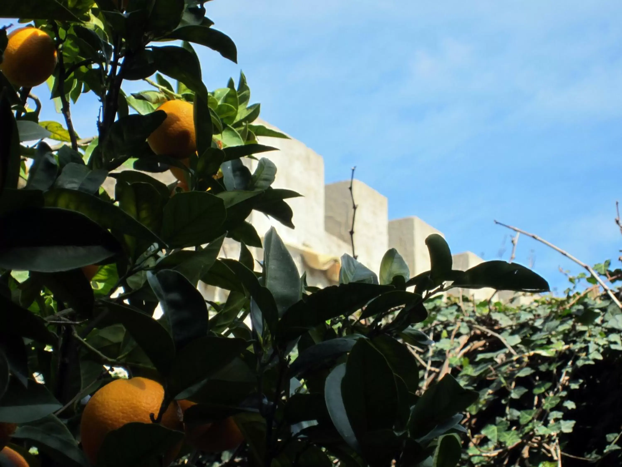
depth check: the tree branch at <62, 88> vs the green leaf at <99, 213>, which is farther the tree branch
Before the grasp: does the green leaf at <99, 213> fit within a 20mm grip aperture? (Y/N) N
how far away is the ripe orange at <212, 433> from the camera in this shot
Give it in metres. 0.861m
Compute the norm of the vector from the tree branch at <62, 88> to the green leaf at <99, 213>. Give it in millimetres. 261mm
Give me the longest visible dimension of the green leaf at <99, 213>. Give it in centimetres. 10.3cm
